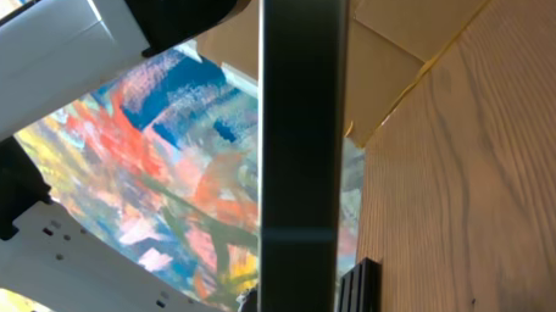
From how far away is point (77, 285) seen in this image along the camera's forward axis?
0.291m

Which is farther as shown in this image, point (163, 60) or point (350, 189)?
point (350, 189)

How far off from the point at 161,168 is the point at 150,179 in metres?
0.057

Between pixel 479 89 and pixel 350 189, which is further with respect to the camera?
pixel 350 189

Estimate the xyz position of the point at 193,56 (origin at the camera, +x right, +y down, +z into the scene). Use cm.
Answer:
(-17.2, -20.1, 80.9)

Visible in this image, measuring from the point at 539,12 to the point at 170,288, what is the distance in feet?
1.660

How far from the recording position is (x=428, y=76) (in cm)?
69.0

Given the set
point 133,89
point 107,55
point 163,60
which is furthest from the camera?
point 133,89

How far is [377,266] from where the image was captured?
505mm

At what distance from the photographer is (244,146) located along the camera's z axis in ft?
2.997

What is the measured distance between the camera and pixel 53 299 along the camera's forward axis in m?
0.285

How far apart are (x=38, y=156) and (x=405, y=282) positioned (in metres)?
1.058

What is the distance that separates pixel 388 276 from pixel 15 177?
398 mm

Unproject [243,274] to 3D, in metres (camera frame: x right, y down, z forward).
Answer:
(-0.107, 0.366, 1.202)

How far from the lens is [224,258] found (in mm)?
1175

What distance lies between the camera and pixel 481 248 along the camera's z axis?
1.162 feet

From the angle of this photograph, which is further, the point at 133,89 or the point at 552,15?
the point at 133,89

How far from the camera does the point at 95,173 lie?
1.079 metres

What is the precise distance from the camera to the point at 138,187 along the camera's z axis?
107.5 cm

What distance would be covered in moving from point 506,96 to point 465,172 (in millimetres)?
96

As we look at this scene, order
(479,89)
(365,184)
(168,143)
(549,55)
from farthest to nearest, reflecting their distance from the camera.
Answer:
(168,143) > (365,184) > (479,89) > (549,55)

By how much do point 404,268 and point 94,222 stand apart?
1051mm

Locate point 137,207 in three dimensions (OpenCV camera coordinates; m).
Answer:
(-0.405, 0.149, 1.126)
